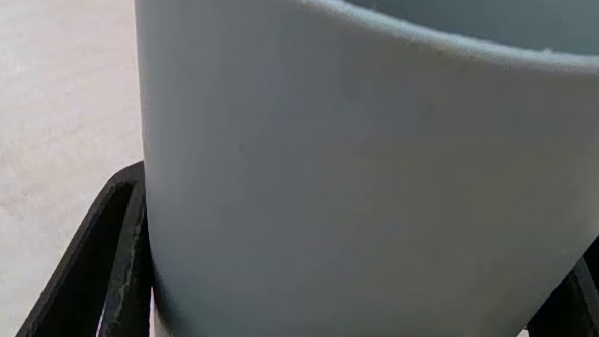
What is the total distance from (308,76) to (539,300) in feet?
0.16

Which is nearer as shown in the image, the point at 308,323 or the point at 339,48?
the point at 339,48

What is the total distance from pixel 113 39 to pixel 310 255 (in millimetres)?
217

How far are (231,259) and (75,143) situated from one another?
153 millimetres

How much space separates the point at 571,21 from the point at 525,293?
43 millimetres

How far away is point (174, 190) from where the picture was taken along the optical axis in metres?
0.08

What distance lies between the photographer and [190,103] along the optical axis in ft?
0.22

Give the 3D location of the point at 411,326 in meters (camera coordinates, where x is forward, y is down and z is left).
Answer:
(0.076, 0.018, -0.013)

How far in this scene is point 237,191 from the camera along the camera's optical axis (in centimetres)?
6.9

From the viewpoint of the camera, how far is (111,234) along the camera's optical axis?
0.338 ft

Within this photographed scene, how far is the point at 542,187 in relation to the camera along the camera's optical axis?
61 mm

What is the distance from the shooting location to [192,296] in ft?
0.29

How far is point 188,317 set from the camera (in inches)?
3.59

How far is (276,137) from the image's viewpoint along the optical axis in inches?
2.41

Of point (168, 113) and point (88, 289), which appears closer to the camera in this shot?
point (168, 113)

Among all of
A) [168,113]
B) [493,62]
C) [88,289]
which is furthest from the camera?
[88,289]

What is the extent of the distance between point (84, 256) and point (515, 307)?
0.197 ft

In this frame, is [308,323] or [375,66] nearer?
[375,66]

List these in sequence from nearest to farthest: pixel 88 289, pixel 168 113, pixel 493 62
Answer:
1. pixel 493 62
2. pixel 168 113
3. pixel 88 289

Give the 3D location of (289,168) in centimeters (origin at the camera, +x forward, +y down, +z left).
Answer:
(6.3, 0.0, 0.1)

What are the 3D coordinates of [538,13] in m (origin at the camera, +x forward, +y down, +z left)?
(0.104, -0.023, -0.036)

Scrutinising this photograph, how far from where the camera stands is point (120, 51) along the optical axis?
258 mm
